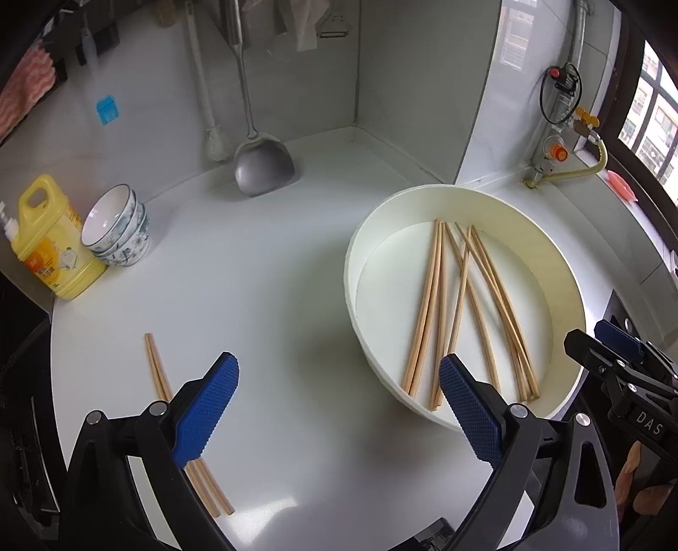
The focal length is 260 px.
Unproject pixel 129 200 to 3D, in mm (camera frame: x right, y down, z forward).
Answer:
(-300, -119, 268)

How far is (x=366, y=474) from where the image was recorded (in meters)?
0.201

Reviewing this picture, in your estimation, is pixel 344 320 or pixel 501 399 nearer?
pixel 501 399

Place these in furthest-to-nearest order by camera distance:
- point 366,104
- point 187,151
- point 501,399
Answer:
point 366,104 → point 187,151 → point 501,399

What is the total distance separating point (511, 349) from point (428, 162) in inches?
12.12

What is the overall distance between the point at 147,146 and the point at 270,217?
0.253m

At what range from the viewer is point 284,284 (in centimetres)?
31.4

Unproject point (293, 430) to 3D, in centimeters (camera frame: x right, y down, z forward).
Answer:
(-4.5, 14.5, 22.5)

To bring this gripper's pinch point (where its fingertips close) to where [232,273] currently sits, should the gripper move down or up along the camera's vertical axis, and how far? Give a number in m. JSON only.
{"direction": "up", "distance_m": 0.048}

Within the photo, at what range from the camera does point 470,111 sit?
0.255 metres

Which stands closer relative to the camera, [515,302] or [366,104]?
[515,302]

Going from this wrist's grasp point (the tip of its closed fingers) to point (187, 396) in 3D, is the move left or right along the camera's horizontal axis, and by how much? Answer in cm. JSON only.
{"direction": "left", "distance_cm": 5.3}

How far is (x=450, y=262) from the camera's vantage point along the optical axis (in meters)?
0.299

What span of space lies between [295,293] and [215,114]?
1.046 ft

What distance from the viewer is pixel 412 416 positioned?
0.232 m

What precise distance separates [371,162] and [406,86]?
6.66 inches

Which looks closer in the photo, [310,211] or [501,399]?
[501,399]

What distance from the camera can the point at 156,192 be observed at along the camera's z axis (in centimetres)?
35.8

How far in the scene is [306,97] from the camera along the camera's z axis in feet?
1.249

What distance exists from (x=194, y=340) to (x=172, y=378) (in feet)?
0.181

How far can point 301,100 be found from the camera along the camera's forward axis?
381 mm

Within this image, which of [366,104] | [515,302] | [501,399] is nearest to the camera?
[501,399]

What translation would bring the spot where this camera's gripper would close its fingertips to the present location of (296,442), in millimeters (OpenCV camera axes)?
(-41, 121, 88)

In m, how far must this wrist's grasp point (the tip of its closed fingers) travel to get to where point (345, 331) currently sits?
0.154

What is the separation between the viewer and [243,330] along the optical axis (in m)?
0.281

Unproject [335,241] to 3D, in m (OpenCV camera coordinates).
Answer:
(-0.005, -0.056, 0.350)

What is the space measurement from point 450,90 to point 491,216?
18.8 cm
